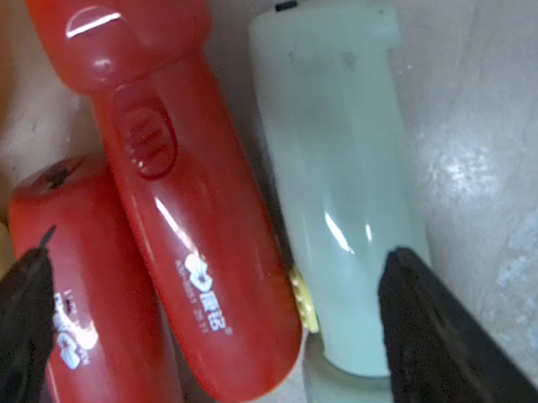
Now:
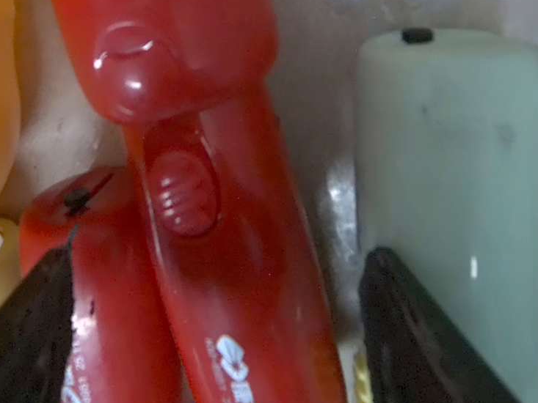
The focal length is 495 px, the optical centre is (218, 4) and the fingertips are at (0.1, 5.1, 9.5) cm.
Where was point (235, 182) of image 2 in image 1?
[186, 128]
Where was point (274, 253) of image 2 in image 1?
[223, 184]
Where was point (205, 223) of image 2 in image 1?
[165, 163]
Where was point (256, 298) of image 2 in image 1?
[212, 221]
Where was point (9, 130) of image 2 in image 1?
out of view
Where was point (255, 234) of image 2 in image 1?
[207, 169]
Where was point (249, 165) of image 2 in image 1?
[196, 114]
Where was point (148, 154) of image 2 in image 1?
[114, 114]
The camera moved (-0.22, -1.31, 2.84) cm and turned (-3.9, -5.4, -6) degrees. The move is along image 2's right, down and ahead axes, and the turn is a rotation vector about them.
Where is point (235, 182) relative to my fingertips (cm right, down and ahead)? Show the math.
In image 1: (186, 128)
Lens distortion: small
Corrected for the turn = (186, 128) rotated by (3.9, 5.4, 6) degrees = (222, 91)
Shift in y = 91 - 182 = -91 px
Pixels from centre = 91 - 4 = 87 px
Depth = (focal length * move down - pixels from centre * move ahead) / shift = (495 * (-1.31) - 87 * 2.84) / (-91) = (-648.45 - 247.08) / (-91) = -895.53 / (-91) = 9.8 cm
Right of the camera: about 0.3 cm
Down from the camera: about 3.3 cm
Offset = (right, down, depth) - fingertips = (0.3, 3.3, 9.8) - (0.1, 5.1, 9.5) = (0.2, -1.8, 0.3) cm
If I closed now, would that point be between the fingertips? maybe
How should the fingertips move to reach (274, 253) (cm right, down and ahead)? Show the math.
In image 1: (223, 184)
Lens distortion: small
Corrected for the turn = (223, 184) rotated by (3.9, 5.4, 6) degrees = (252, 149)
Shift in y = 149 - 253 = -104 px
Pixels from centre = 149 - 4 = 145 px
Depth = (focal length * move down - pixels from centre * move ahead) / shift = (495 * (-1.31) - 145 * 2.84) / (-104) = (-648.45 - 411.8) / (-104) = -1060.25 / (-104) = 10.2 cm
Right of the camera: about 1.1 cm
Down from the camera: about 4.8 cm
Offset = (right, down, depth) - fingertips = (1.1, 4.8, 10.2) - (0.1, 5.1, 9.5) = (1.0, -0.3, 0.7) cm
If I closed now, would that point be between the fingertips? maybe
